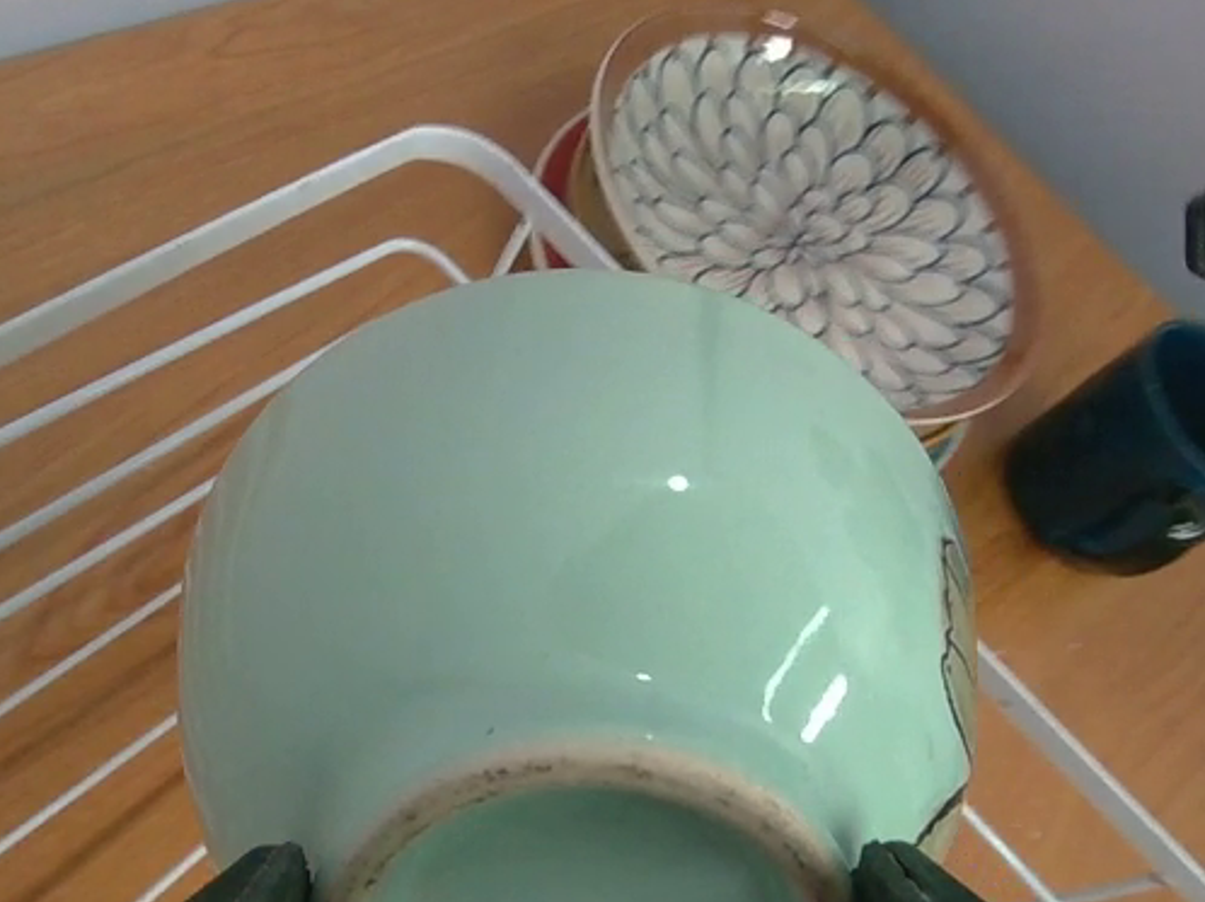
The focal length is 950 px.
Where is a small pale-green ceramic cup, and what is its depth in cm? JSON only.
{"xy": [579, 637], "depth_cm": 8.9}
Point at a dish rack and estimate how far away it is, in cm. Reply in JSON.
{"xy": [562, 233], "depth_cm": 25.1}
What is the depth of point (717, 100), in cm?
40.5
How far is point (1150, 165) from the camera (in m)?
0.585
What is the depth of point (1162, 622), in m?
0.447
